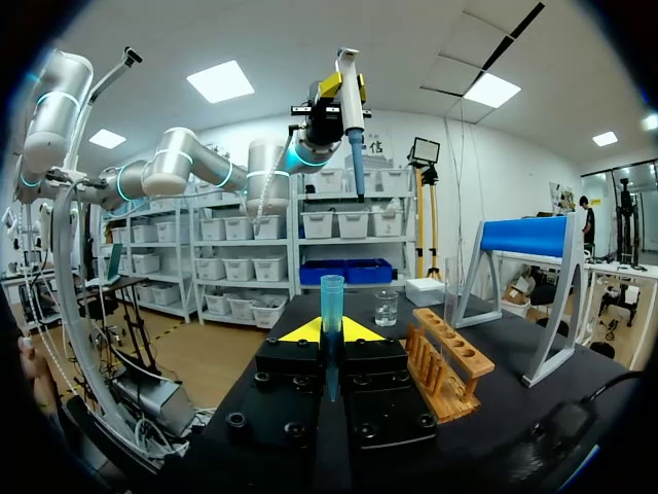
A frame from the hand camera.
Prompt: Next: point (259, 89) or point (182, 220), which is closer to the camera?
Response: Point (259, 89)

Prompt: When you look at this photo, can you tell me which of the two, point (266, 95) or point (222, 149), is positioned farther away from the camera that took it?
Response: Point (222, 149)

Prompt: How far back from the lens is point (278, 218)?
Response: 2.06 metres

Prompt: distance camera point (293, 59)
Response: 1.48 metres

Prompt: Estimate the true distance between point (222, 149) and point (293, 59).
Response: 1.64 metres

Prompt: Kindly provide the distance between point (273, 185) and point (259, 89).
Response: 2.24 metres

Prompt: What depth does the camera see point (273, 185) at?
Response: 0.47 metres

